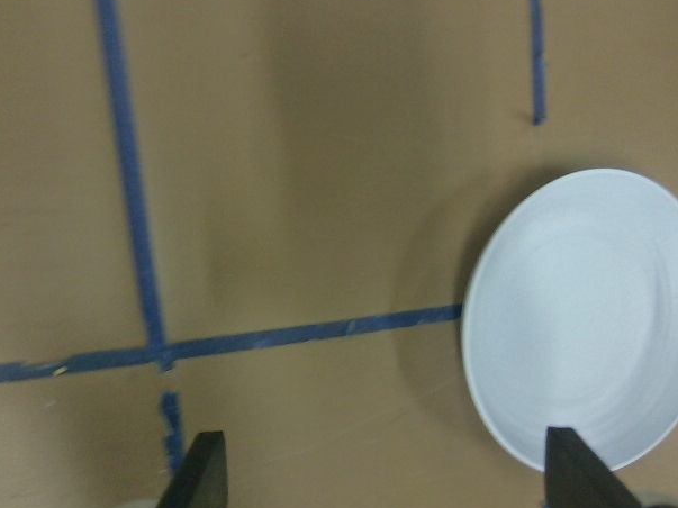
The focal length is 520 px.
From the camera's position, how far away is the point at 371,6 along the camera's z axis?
0.290 meters

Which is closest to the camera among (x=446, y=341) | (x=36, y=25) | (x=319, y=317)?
(x=36, y=25)

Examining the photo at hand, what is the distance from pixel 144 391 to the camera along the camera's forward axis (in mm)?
273

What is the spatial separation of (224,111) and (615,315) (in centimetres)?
29.6

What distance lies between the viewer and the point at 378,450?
32.0cm

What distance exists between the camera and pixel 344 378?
30.8 centimetres

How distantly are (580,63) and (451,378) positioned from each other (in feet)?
0.722

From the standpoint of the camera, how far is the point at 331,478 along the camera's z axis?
31.2 cm

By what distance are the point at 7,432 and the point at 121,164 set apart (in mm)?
143

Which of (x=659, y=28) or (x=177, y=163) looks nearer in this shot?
(x=177, y=163)

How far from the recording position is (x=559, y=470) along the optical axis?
0.444ft

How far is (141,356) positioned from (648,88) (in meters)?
0.367

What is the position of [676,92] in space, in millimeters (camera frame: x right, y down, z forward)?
(237, -114, 365)

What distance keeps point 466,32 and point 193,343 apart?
23.8 centimetres

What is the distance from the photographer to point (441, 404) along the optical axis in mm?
330

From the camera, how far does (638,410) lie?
0.382m

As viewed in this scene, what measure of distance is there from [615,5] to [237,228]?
0.287 meters

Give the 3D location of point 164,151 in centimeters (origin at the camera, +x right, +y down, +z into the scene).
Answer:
(-8.8, -5.2, 26.4)

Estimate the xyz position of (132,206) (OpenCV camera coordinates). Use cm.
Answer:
(-10.4, -2.4, 26.2)

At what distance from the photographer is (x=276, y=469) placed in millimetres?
301

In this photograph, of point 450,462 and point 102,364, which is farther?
point 450,462

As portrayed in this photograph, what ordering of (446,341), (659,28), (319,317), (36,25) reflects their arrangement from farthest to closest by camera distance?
(659,28)
(446,341)
(319,317)
(36,25)

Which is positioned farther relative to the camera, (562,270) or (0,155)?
(562,270)
